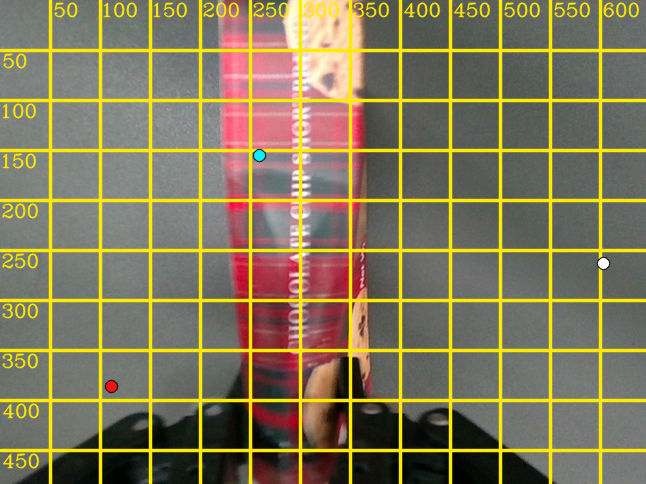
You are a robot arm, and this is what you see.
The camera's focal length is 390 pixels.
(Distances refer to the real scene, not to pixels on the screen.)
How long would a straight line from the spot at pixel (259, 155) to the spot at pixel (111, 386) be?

0.162 m.

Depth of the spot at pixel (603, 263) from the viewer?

0.211 m.

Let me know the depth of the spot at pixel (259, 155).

0.105 m.

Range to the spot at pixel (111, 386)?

0.198 m.

